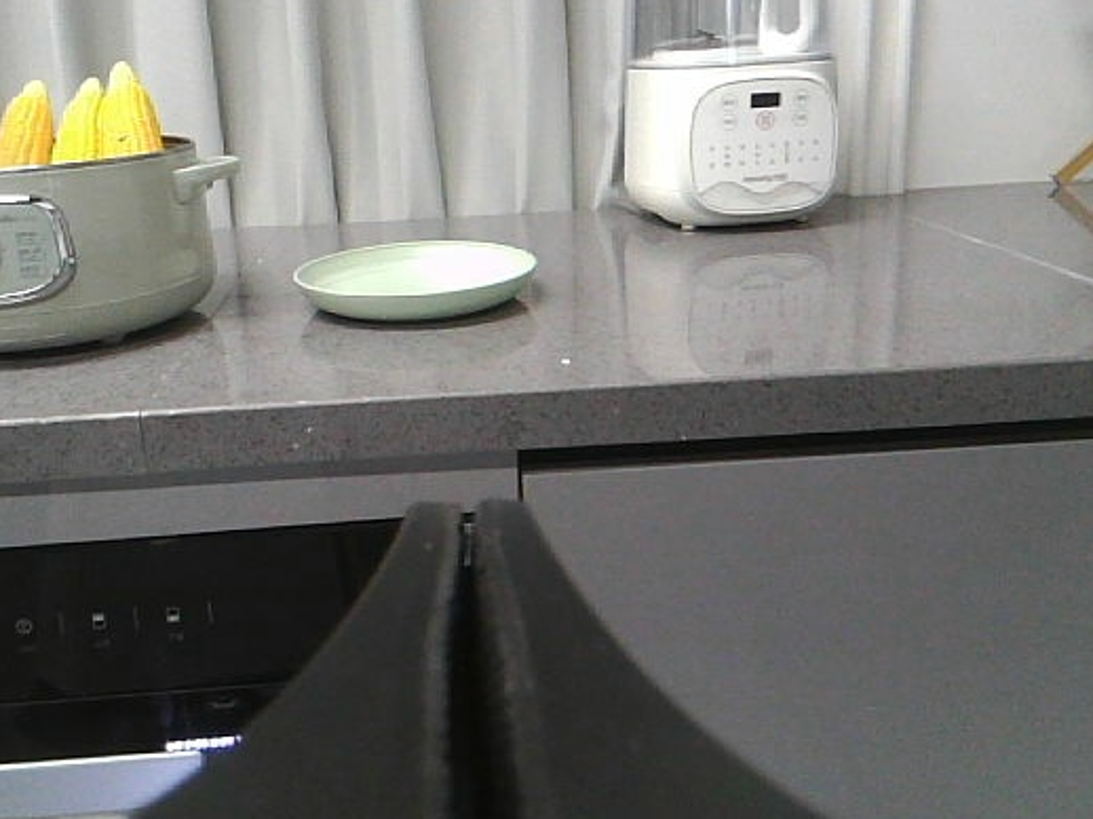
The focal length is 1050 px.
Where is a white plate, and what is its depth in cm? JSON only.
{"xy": [463, 267], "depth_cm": 89.9}
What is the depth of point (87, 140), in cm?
84.7
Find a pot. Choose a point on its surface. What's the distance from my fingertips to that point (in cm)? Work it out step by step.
Where the fingertips would meet: at (473, 581), depth ≈ 12.0 cm
Pot: at (93, 250), depth ≈ 71.8 cm
Forward = object depth - fingertip depth = 71.8 - 12.0 = 59.8 cm
Right of the fingertips ≈ -25.7 cm
Down from the fingertips ≈ -7.7 cm
Straight-line distance = sqrt(forward^2 + right^2 + down^2) = sqrt(59.8^2 + (-25.7)^2 + (-7.7)^2) = 65.5 cm
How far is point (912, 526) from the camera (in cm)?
67.8
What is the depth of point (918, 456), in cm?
66.3
